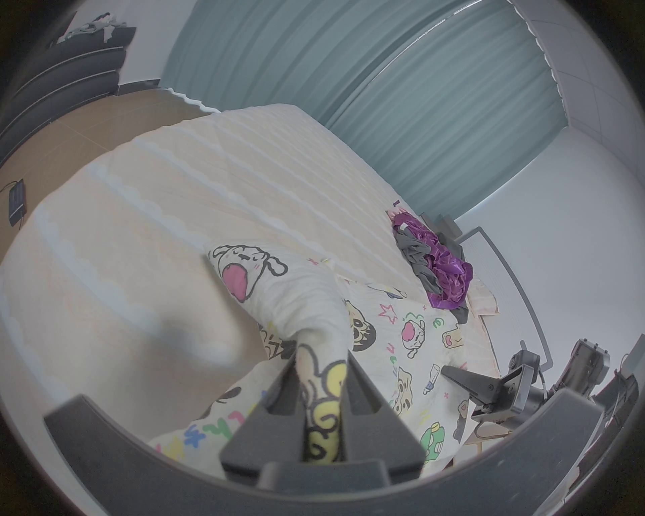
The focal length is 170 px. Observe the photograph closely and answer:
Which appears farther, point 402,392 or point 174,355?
point 402,392

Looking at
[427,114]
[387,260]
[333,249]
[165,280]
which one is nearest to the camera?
[165,280]

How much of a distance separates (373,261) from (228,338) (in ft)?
0.885

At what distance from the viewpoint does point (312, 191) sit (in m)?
0.315

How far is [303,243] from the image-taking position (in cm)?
21.9

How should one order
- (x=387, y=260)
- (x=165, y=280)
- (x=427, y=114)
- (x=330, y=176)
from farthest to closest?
1. (x=427, y=114)
2. (x=330, y=176)
3. (x=387, y=260)
4. (x=165, y=280)

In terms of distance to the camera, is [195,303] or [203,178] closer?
[195,303]

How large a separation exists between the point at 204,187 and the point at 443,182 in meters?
2.003

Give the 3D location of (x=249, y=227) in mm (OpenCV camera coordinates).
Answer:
(-78, -33, 177)

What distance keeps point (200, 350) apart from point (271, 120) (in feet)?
1.935

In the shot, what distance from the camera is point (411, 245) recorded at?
1.421 ft

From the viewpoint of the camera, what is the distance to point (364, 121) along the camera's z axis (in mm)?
1126

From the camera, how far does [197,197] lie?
0.495 ft

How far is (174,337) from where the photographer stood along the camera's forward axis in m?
0.078

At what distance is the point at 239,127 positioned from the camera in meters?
0.287

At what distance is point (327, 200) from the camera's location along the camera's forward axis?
33.2cm

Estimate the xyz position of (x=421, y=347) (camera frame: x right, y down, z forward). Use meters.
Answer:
(0.096, 0.086, 0.144)

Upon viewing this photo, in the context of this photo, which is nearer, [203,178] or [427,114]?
[203,178]

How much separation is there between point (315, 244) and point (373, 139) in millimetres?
1454

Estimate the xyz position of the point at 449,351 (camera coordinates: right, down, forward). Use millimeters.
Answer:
(139, 102, 150)

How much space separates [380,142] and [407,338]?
1575mm

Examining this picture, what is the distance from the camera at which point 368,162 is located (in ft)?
4.575

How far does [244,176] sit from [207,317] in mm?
192
